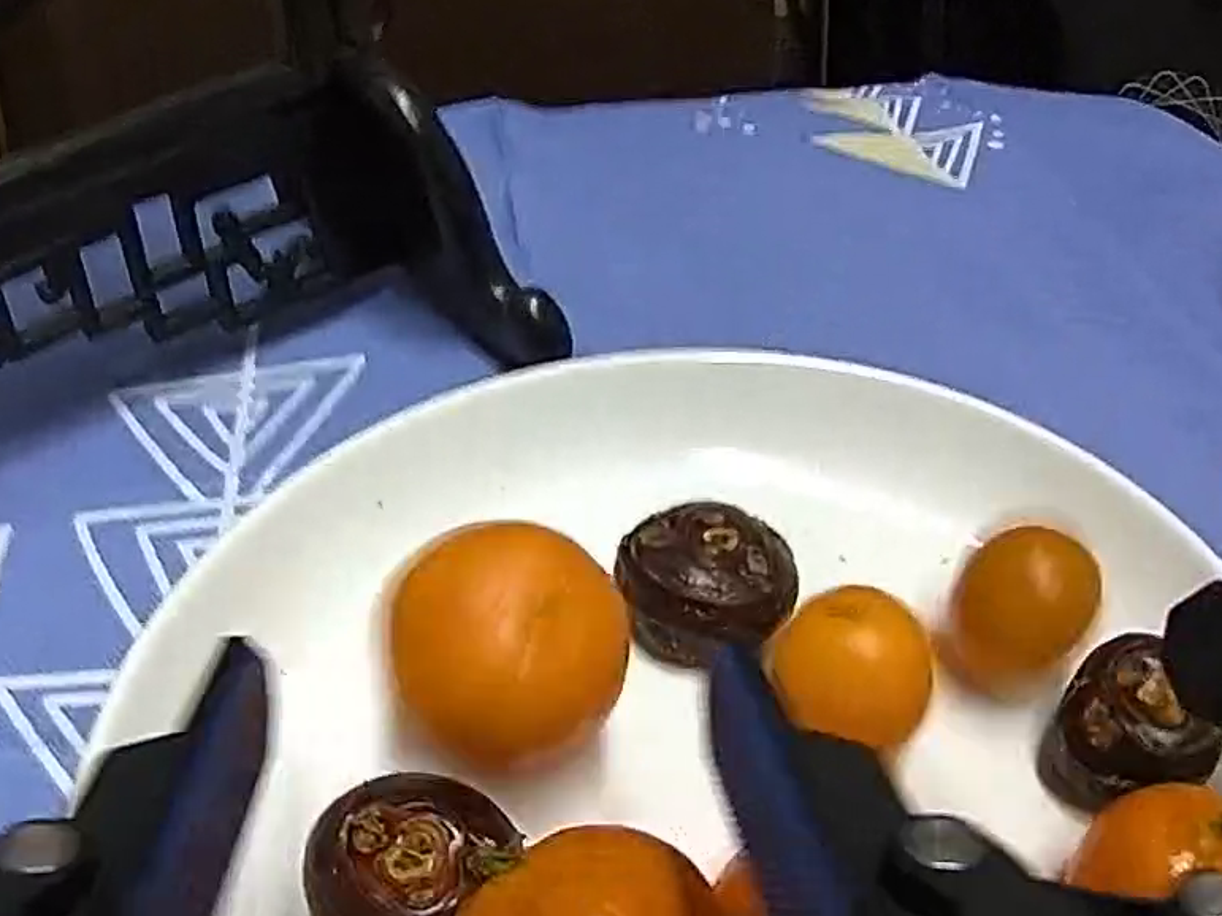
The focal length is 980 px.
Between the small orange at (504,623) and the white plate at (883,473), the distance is 4.8 inches.
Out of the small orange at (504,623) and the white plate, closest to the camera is the small orange.
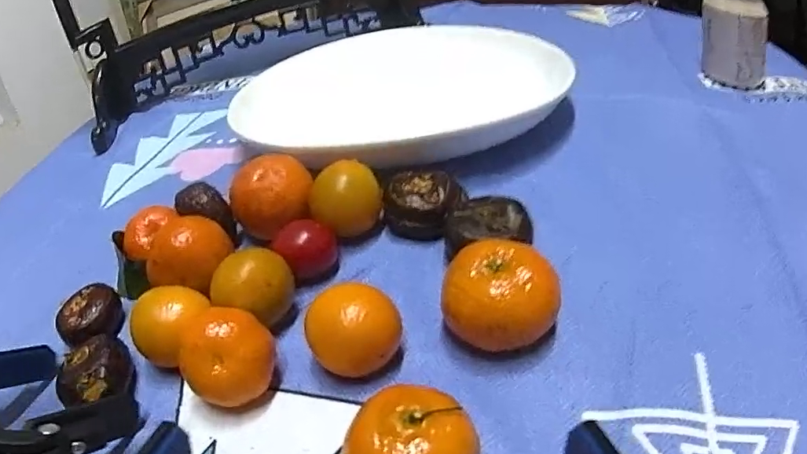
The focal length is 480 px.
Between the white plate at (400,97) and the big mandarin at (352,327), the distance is 10.2 inches.
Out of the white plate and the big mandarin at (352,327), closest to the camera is the big mandarin.
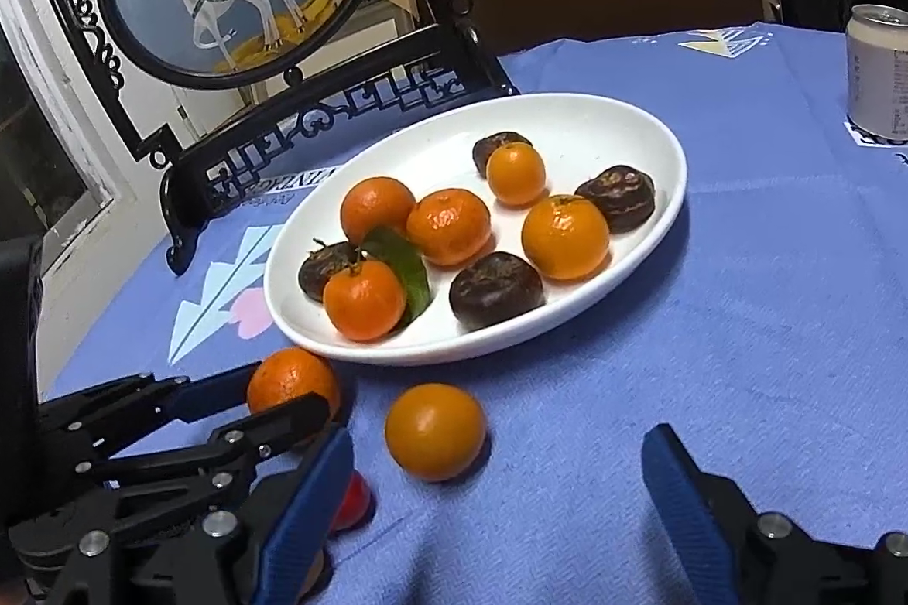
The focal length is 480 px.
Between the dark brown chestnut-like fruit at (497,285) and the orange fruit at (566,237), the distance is 1.5 inches.
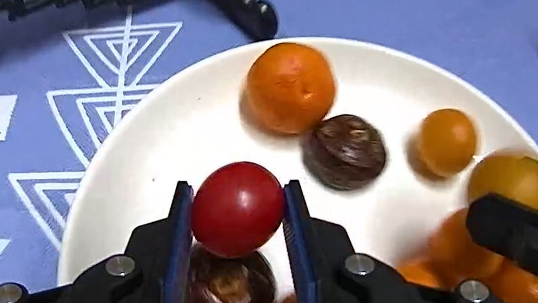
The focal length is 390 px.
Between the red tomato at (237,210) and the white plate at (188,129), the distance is 3.3 inches.
